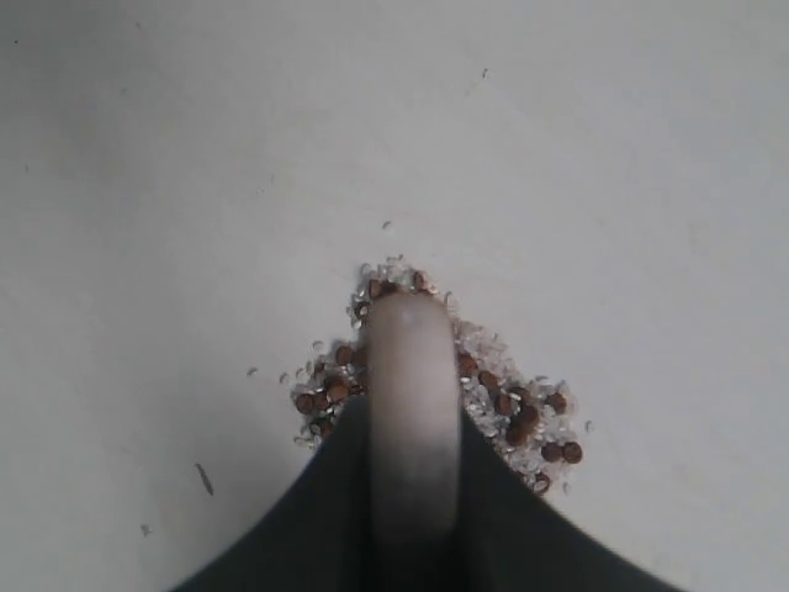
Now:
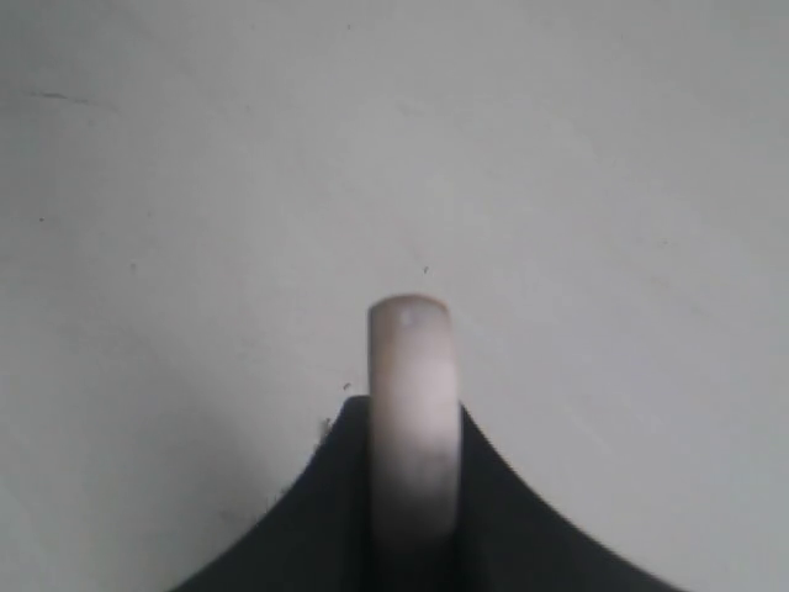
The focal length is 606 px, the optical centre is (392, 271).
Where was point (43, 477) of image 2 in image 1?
[52, 338]
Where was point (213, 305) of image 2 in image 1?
[223, 137]
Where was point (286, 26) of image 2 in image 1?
out of view
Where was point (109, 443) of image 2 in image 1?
[119, 299]
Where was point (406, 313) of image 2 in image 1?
moved
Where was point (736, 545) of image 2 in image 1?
out of view
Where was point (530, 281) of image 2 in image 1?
[622, 87]
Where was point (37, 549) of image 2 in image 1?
[53, 414]
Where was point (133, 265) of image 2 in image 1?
[126, 93]
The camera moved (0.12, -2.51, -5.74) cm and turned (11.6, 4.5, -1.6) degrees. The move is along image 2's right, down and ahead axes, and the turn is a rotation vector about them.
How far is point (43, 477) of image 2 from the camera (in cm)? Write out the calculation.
Match in image 1: (52, 338)
Lens distortion: small
Without the rotation = (52, 338) rotated by (-11.6, -4.5, 1.6) degrees = (-35, 462)
Disparity in x = -35 - 43 = -78 px
Pixels from centre = -35 - 392 = -427 px
Depth = (focal length × move right - pixels from centre × move ahead) / disparity = (606 × 0.12 - (-427) × (-5.74)) / (-78) = (72.72 - 2450.98) / (-78) = -2378.26 / (-78) = 30.5 cm
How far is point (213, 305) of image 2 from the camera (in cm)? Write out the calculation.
Match in image 1: (223, 137)
Lens distortion: small
Without the rotation = (223, 137) rotated by (-11.6, -4.5, 1.6) degrees = (177, 255)
Disparity in y = 255 - 305 = -50 px
Pixels from centre = 255 - 271 = -16 px
Depth = (focal length × move down - pixels from centre × move ahead) / disparity = (606 × (-2.51) - (-16) × (-5.74)) / (-50) = (-1521.06 - 91.84) / (-50) = -1612.9 / (-50) = 32.3 cm
